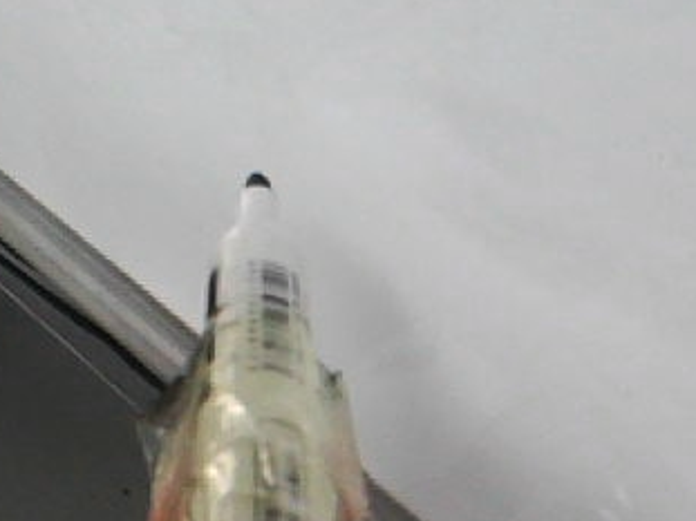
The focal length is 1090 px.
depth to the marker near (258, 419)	0.12 m.
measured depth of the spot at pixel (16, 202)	0.33 m.
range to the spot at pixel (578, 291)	0.22 m.
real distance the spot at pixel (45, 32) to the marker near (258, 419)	0.20 m.
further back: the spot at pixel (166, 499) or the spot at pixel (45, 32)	The spot at pixel (45, 32).
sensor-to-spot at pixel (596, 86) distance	0.20 m.
